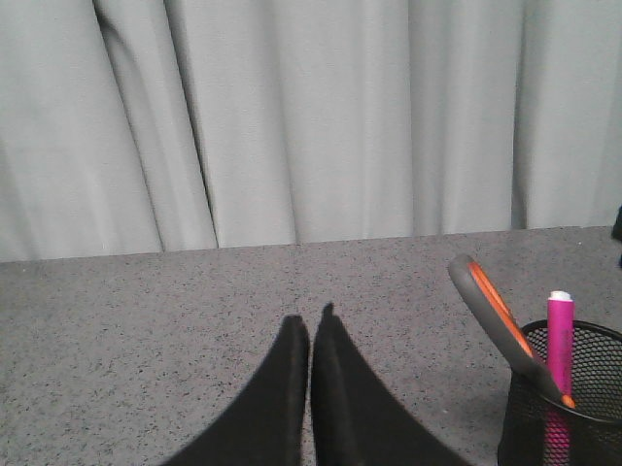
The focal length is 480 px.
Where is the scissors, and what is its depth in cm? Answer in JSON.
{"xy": [478, 291], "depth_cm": 25.5}
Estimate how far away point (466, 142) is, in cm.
58.6
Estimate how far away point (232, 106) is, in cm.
55.1
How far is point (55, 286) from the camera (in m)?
0.57
